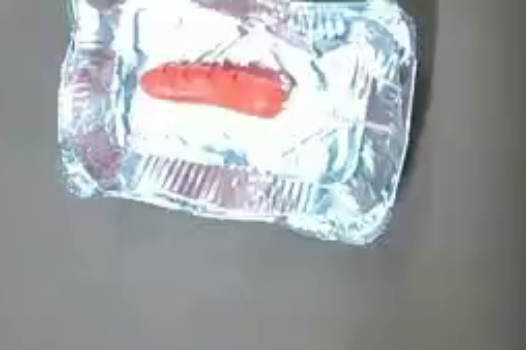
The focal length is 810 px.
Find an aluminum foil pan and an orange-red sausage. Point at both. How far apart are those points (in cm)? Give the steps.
Aluminum foil pan: at (216, 106), depth: about 54.1 cm
Orange-red sausage: at (257, 92), depth: about 52.9 cm
Offset in the image plane: about 2.9 cm
Depth offset = 54.1 - 52.9 = 1.2 cm
Distance = sqrt(offset in the image plane^2 + depth offset^2) = sqrt(2.9^2 + 1.2^2) = 3.1 cm
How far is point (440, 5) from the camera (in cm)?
52.7
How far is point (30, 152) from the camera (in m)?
0.59
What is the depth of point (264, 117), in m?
0.53
